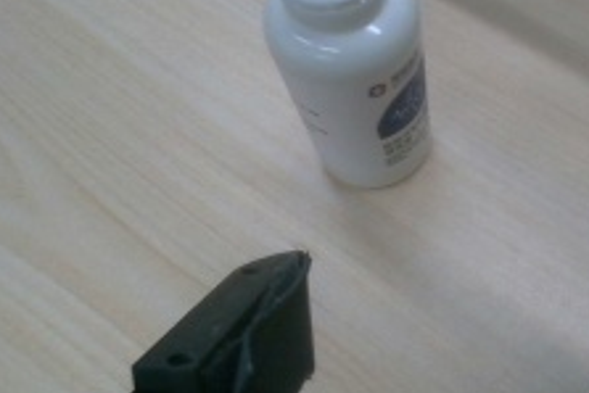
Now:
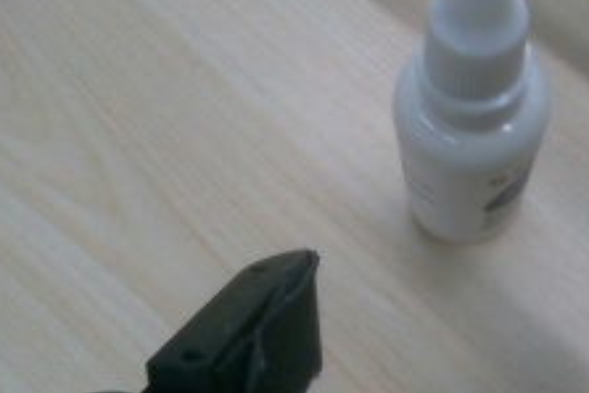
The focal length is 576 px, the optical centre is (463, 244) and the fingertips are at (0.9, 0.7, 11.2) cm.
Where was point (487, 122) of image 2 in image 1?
[350, 20]
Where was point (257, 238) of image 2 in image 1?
[168, 207]
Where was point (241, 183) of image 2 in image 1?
[150, 156]
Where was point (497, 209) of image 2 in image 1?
[394, 135]
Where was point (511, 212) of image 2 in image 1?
[415, 145]
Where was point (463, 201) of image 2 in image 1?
[353, 125]
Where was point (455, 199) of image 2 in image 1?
[344, 122]
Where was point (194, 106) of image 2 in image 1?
[100, 90]
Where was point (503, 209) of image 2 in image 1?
[400, 136]
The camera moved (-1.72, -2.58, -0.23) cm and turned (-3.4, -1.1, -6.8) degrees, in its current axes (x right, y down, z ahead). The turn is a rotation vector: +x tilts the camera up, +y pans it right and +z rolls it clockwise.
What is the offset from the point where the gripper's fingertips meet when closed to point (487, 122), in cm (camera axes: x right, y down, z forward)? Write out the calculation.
Same point in image 1: (350, 20)
Lens distortion: small
With the camera's turn undone = (350, 20) rotated by (3.4, 1.1, 6.8) degrees = (389, -31)
Parallax in y = -31 - 122 = -153 px
Pixels from centre = -31 - 244 = -275 px
Depth = (focal length * move down - pixels from centre * move ahead) / parallax = (576 * (-2.58) - (-275) * (-0.23)) / (-153) = (-1486.08 - 63.25) / (-153) = -1549.33 / (-153) = 10.1 cm
Right of the camera = (x - centre x) * depth / focal length = (487 - 463) * 10.1 / 576 = 0.4 cm
Down from the camera = (y - centre y) * depth / focal length = (122 - 244) * 10.1 / 576 = -2.1 cm
From the fingertips = (right, down, depth) - fingertips = (0.4, -2.1, 10.1) - (0.9, 0.7, 11.2) = (-0.5, -2.8, -1.1) cm
If I closed now, would that point be between the fingertips? no
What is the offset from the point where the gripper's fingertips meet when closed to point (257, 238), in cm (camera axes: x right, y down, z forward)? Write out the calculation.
Same point in image 1: (168, 207)
Lens distortion: small
With the camera's turn undone = (168, 207) rotated by (3.4, 1.1, 6.8) degrees = (188, 139)
Parallax in y = 139 - 238 = -99 px
Pixels from centre = 139 - 244 = -105 px
Depth = (focal length * move down - pixels from centre * move ahead) / parallax = (576 * (-2.58) - (-105) * (-0.23)) / (-99) = (-1486.08 - 24.15) / (-99) = -1510.23 / (-99) = 15.3 cm
Right of the camera = (x - centre x) * depth / focal length = (257 - 463) * 15.3 / 576 = -5.5 cm
Down from the camera = (y - centre y) * depth / focal length = (238 - 244) * 15.3 / 576 = -0.2 cm
From the fingertips = (right, down, depth) - fingertips = (-5.5, -0.2, 15.3) - (0.9, 0.7, 11.2) = (-6.4, -0.9, 4.1) cm
If I closed now, would that point be between the fingertips? no
